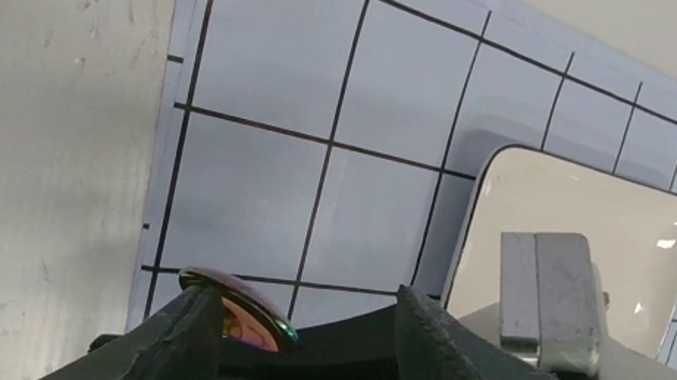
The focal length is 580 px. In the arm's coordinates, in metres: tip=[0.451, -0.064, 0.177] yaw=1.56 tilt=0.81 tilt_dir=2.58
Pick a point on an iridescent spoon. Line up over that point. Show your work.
Iridescent spoon: at (254, 323)
Going straight down, the gripper lands at: (156, 205)
Offset right in the picture ≈ -0.001 m
Offset up in the picture ≈ -0.018 m
Picture right, in the arm's axes = (cos(yaw), sin(yaw)) = (cos(1.56), sin(1.56)) = (0.011, 1.000)
Picture up, in the arm's axes = (-sin(yaw), cos(yaw)) = (-1.000, 0.011)
Move = offset right · picture right + offset up · picture up = -0.001 · (0.011, 1.000) + (-0.018) · (-1.000, 0.011) = (0.018, -0.001) m
New position = tip + move = (0.451, -0.064) + (0.018, -0.001) = (0.469, -0.065) m
Length of the move = √(0.018² + (-0.001)²) = 0.018 m
Lined up to begin with (within 0.02 m)? 0.018 < 0.02, so yes
